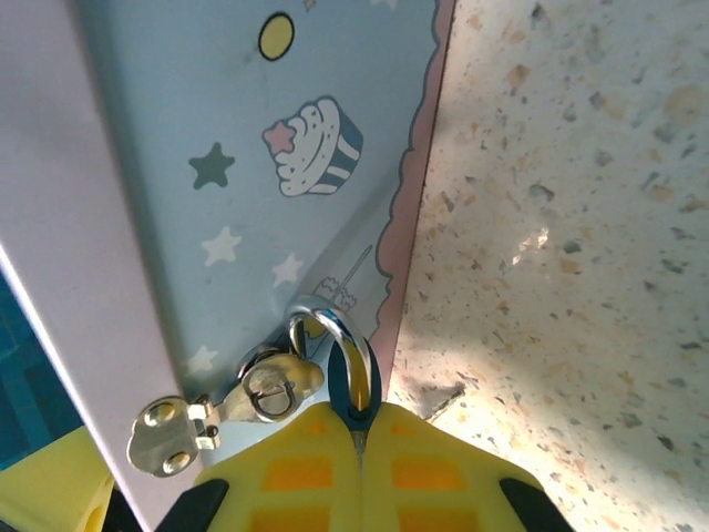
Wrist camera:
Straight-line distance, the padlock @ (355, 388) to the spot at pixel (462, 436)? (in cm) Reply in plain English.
Somewhere around 4.5 centimeters.
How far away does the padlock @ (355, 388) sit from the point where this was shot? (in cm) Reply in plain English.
Maybe 8.8 centimeters.
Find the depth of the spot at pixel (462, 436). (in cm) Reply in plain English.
Maybe 11.5 centimeters.
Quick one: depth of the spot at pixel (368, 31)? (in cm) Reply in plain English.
Around 6.3 centimeters.
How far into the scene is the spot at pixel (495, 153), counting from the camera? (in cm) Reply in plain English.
7.8 centimeters.
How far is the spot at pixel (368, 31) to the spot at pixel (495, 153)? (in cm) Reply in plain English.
3.1 centimeters or so.
